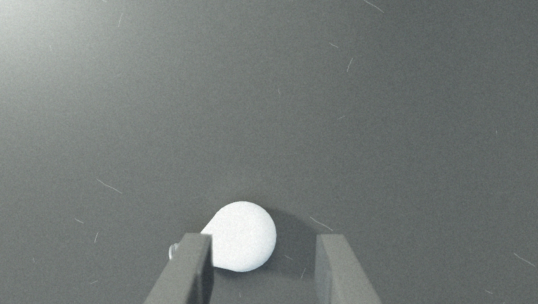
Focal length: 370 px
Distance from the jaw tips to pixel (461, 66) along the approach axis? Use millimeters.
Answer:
approx. 204 millimeters
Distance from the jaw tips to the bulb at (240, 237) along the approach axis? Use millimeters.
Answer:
approx. 144 millimeters
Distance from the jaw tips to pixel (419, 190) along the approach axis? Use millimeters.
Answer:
approx. 198 millimeters
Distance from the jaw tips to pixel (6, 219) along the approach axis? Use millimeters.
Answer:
approx. 197 millimeters
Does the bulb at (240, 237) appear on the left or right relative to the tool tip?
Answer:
left
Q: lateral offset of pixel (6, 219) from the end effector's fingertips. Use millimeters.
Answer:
left by 229 millimeters
